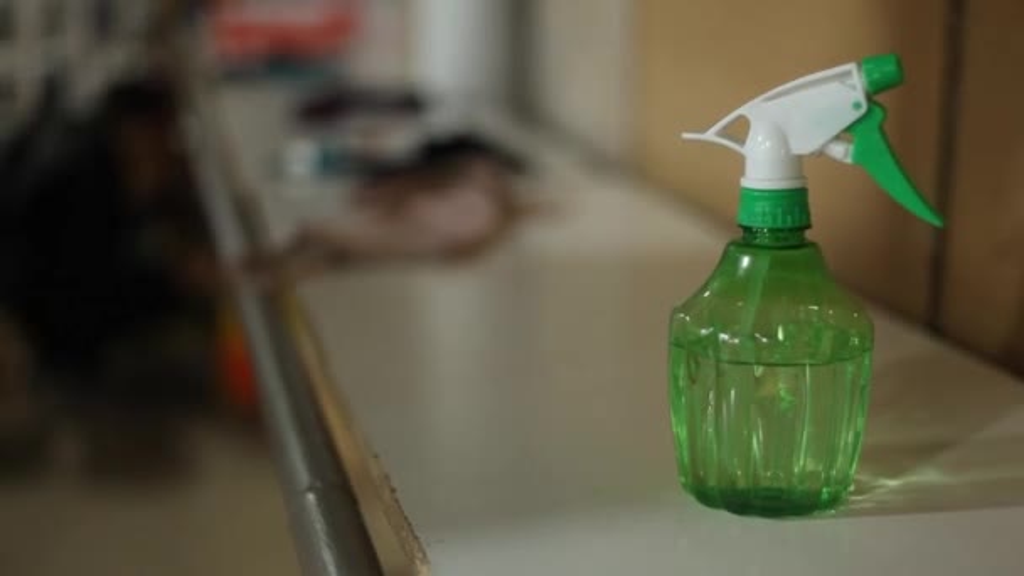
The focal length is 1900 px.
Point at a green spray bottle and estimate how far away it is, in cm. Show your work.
Position in the image: (784, 310)
Edge pixels: (746, 512), (827, 71)
Size in the image = sqrt((827 - 746)**2 + (512 - 71)**2) = 448 px
True size ~ 20.5 cm
Distance = focal length * true size / size in the image = 1900 * 20.5 / 448 = 86.9 cm
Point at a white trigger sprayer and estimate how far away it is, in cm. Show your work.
Position in the image: (824, 132)
Edge pixels: (682, 135), (885, 135)
Size in the image = 885 - 682 = 203 px
True size ~ 9.0 cm
Distance = focal length * true size / size in the image = 1900 * 9.0 / 203 = 84.2 cm
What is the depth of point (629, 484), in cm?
93.9
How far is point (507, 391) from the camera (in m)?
1.103
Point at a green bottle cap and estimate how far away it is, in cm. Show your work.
Position in the image: (773, 208)
Edge pixels: (740, 206), (809, 209)
Size in the image = sqrt((809 - 740)**2 + (209 - 206)**2) = 69 px
True size ~ 3.1 cm
Distance = focal length * true size / size in the image = 1900 * 3.1 / 69 = 85.4 cm
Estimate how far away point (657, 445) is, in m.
0.987
